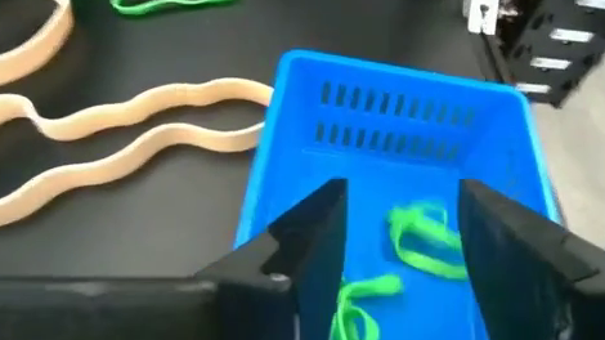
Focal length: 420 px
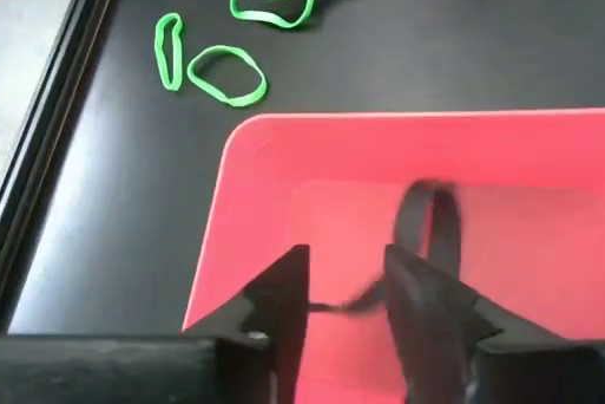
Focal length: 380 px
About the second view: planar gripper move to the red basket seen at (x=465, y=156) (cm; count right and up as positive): [6.2, 1.1]
